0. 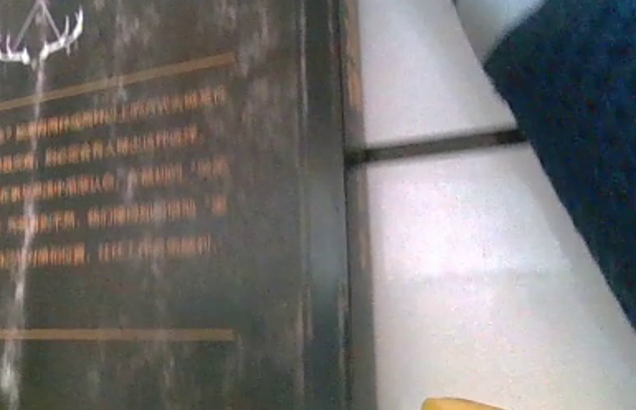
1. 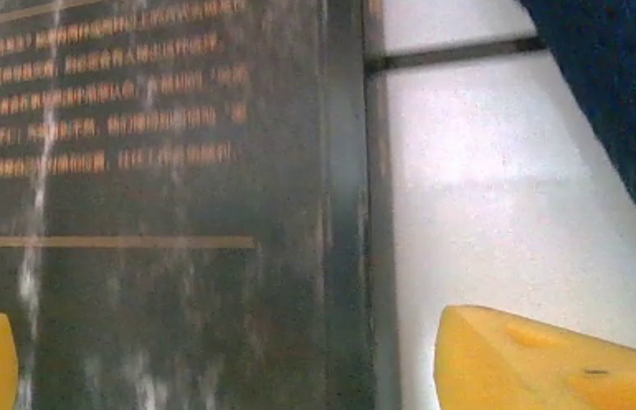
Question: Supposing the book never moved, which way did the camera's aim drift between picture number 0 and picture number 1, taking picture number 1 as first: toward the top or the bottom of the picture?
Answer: The top

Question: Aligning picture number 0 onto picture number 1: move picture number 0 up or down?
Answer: Up

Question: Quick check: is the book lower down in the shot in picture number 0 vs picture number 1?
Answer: Yes

